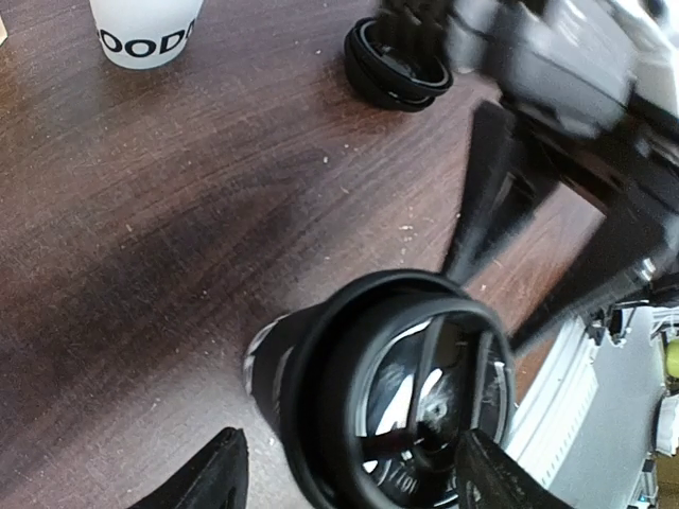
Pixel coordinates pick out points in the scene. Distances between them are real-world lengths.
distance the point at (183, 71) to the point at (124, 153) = 6.9 centimetres
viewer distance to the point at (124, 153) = 17.0 centimetres
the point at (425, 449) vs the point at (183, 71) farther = the point at (183, 71)
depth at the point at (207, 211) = 19.1 centimetres
